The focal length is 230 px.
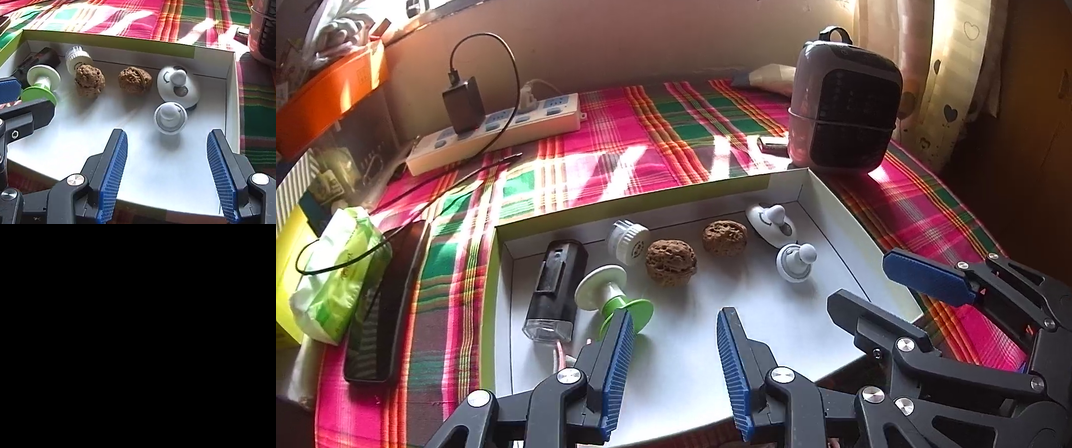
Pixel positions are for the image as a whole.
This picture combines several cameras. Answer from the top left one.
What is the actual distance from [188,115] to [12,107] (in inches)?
5.40

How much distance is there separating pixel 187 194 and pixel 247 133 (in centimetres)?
7.5

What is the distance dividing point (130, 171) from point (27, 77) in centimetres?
12.3

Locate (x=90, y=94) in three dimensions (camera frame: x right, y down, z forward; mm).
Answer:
(-42, -15, 202)

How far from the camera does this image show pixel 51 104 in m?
0.14

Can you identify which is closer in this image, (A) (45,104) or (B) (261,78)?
(A) (45,104)

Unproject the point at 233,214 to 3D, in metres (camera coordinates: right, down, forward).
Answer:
(0.032, 0.037, 0.070)

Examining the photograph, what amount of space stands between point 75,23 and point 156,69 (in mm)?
154

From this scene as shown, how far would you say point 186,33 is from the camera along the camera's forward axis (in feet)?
0.90

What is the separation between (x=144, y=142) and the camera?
0.18 meters

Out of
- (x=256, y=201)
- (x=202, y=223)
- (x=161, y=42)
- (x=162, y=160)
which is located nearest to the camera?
(x=256, y=201)

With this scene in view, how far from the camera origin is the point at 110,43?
0.728ft

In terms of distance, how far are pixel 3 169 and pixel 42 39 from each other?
0.660ft

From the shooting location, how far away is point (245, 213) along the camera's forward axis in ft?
0.22

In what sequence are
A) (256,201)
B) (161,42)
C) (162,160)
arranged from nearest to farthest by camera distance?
(256,201) < (162,160) < (161,42)

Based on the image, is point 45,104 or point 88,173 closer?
point 88,173

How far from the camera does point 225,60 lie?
199mm

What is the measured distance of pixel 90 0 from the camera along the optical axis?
348 millimetres

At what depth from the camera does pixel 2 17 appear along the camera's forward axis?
12.51 inches

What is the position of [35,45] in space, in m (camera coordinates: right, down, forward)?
(-0.126, -0.076, 0.252)

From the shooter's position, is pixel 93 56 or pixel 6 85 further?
pixel 93 56

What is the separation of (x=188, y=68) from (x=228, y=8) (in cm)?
18.1

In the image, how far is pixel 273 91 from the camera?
8.03 inches
